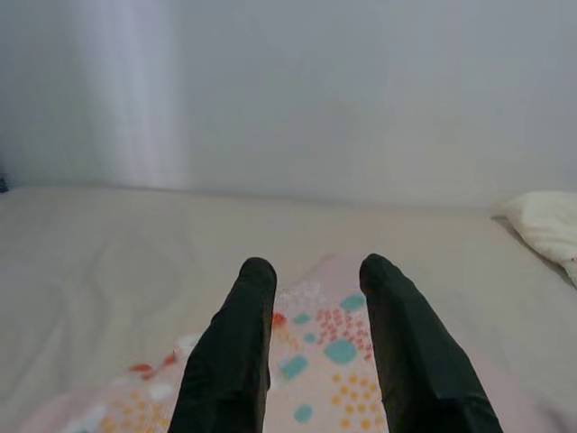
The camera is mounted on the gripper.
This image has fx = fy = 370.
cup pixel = not found
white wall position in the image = x=288, y=90
